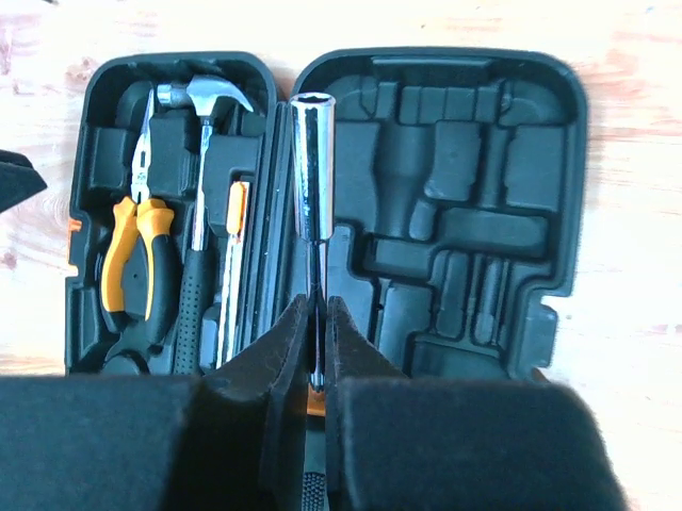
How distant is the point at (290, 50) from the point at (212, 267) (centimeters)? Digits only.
14.3
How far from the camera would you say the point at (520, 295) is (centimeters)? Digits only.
19.0
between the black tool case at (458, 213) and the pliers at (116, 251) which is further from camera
pliers
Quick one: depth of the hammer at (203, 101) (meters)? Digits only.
0.248
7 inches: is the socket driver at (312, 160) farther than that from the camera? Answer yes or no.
No
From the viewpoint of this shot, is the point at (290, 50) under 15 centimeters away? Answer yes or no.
No
